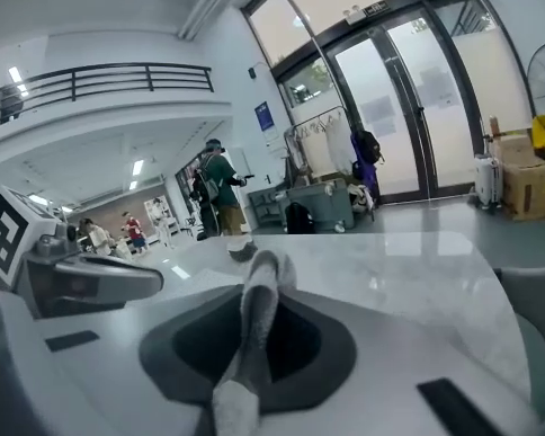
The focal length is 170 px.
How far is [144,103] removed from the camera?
1.723m

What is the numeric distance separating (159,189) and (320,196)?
538.5 cm

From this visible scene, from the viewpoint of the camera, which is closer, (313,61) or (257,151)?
(313,61)

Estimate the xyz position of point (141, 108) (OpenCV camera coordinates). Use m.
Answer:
(-1.880, -1.569, 1.741)

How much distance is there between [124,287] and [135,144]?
13.871 ft

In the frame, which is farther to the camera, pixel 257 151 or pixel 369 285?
pixel 257 151

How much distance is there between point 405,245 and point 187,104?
3.241 meters

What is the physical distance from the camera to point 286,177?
2.621 metres

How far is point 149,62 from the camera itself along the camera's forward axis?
5.992 ft

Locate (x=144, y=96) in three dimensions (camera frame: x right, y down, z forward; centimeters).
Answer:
(-184.3, -176.8, 170.9)

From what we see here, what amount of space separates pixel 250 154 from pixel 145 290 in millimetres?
3235

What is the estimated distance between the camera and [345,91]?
1972mm

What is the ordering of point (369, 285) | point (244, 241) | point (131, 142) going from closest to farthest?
point (369, 285), point (244, 241), point (131, 142)

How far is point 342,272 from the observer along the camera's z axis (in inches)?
15.25

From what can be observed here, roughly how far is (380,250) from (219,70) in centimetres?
399.2

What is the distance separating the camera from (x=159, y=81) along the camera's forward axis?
2035 mm

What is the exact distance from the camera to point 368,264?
37.9 centimetres

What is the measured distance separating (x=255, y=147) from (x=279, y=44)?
190.2cm

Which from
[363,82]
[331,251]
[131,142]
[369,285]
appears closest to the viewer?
[369,285]

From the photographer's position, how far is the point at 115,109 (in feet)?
4.839

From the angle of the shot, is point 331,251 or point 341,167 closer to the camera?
point 331,251

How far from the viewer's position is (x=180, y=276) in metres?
0.596

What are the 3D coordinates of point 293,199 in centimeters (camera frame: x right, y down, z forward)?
(30.4, -25.7, 246.0)
